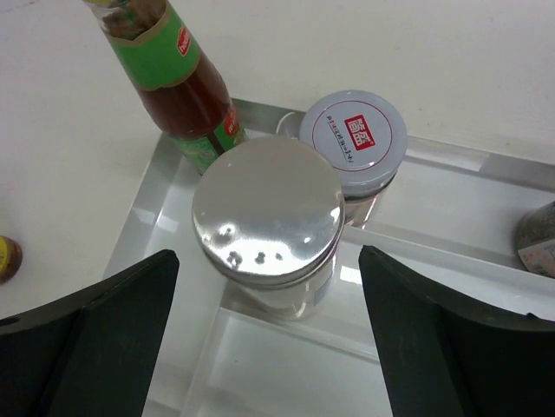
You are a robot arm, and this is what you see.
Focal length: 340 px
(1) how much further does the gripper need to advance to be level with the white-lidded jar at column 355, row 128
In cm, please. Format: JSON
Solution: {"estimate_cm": 8.0}
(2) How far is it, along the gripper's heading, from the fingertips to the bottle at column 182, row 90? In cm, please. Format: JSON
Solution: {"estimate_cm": 9.0}
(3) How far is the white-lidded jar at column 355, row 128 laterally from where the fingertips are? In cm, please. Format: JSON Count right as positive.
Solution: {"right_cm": 4.9}
